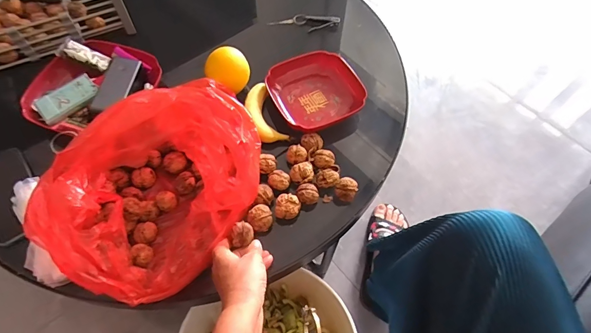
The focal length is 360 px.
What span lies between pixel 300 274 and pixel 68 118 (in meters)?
0.486

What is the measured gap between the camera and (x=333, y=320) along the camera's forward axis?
0.580 meters

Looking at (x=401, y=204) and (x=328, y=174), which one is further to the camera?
(x=401, y=204)

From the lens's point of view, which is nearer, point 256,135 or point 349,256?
point 256,135

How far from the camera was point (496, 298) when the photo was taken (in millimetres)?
354

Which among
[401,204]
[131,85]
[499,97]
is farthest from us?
[499,97]

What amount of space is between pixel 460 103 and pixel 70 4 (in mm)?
1059

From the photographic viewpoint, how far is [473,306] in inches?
14.42

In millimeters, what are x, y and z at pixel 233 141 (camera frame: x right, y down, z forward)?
(-84, -34, 476)

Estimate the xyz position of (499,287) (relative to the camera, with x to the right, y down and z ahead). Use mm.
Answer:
(202, 120, 355)

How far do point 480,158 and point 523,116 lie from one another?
0.210 meters

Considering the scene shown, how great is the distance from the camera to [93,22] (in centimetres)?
73.4

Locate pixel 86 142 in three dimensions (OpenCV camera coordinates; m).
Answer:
(-0.274, -0.031, 0.462)

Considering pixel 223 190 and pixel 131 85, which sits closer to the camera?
pixel 223 190

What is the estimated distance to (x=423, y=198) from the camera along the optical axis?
96.0cm

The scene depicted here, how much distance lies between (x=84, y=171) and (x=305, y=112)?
0.370 m

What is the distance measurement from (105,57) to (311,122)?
0.417 metres

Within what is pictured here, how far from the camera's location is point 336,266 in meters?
0.876

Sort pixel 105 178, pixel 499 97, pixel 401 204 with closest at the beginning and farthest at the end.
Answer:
pixel 105 178, pixel 401 204, pixel 499 97

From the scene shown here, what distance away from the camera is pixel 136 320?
818 millimetres

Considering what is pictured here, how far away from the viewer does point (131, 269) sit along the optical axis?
48.3 cm

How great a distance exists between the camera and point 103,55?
26.98 inches

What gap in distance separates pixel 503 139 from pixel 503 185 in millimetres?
162
